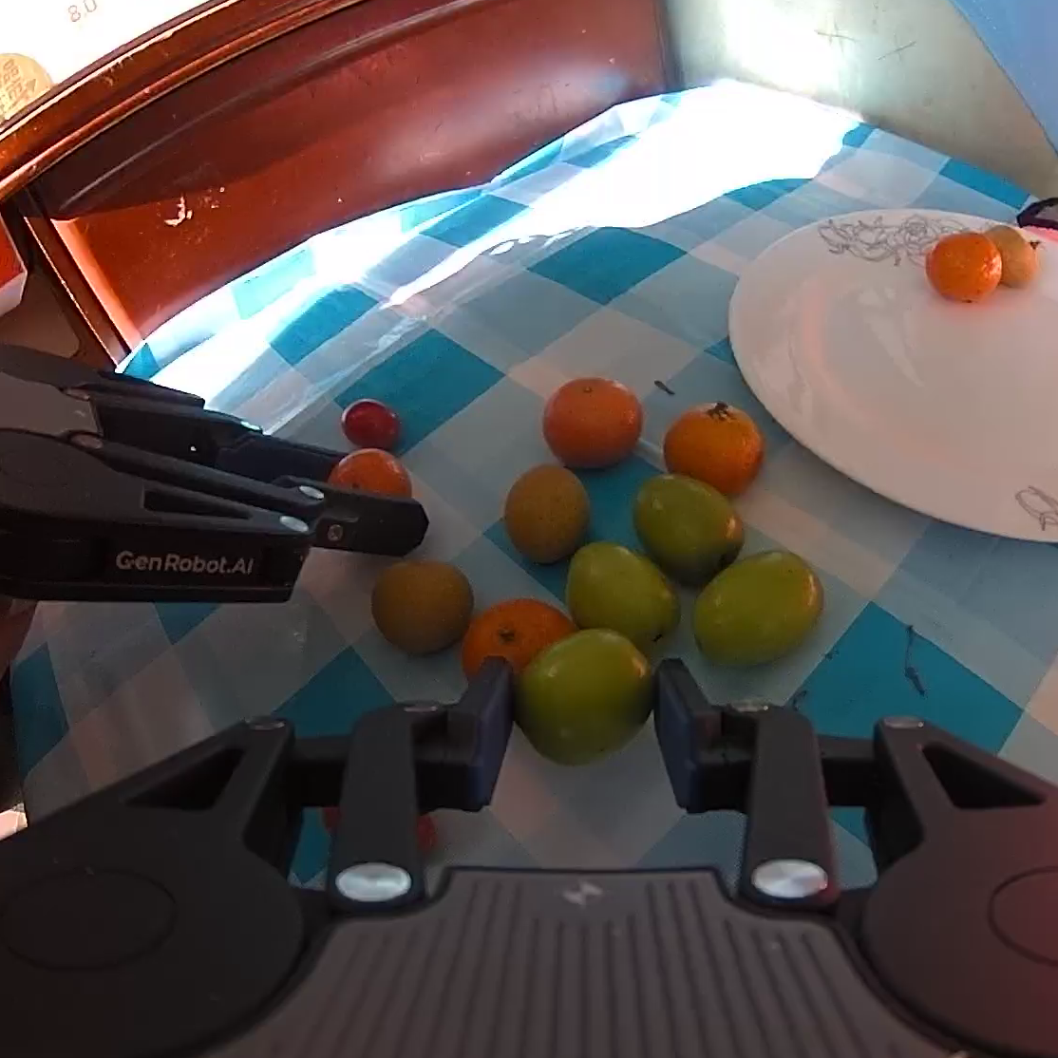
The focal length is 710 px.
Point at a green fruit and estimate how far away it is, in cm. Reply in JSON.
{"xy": [587, 694], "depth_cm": 12.8}
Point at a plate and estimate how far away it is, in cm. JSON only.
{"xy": [1019, 412], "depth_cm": 21.7}
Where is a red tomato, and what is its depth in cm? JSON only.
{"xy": [370, 425], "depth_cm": 26.2}
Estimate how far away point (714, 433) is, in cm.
21.0
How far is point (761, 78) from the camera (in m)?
0.436
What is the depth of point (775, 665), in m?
0.183
